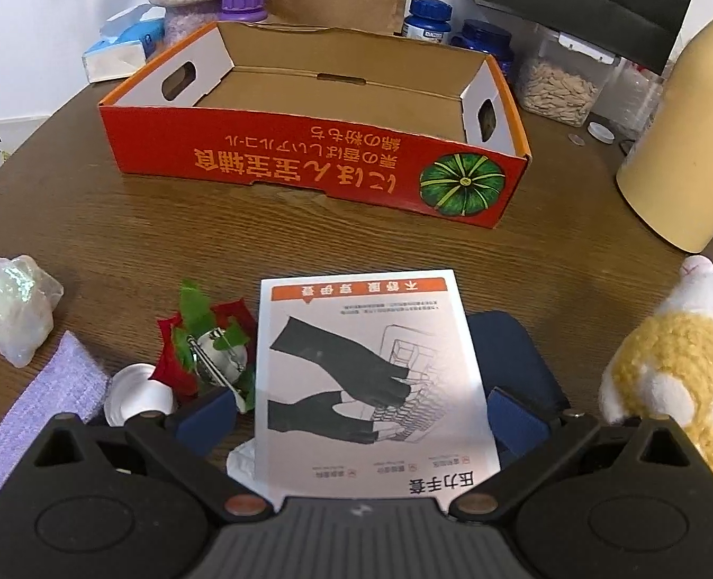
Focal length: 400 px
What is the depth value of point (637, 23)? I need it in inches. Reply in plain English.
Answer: In this image, the depth of point (637, 23) is roughly 11.3in.
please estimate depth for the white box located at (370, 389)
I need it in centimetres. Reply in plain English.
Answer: The distance from the camera to the white box located at (370, 389) is 15.6cm.
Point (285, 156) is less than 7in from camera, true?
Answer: no
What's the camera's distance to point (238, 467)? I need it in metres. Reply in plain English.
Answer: Point (238, 467) has a depth from the camera of 0.166m.
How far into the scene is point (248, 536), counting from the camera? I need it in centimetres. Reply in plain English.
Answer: Point (248, 536) sits 4.9cm from the camera.
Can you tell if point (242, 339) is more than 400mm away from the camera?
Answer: no
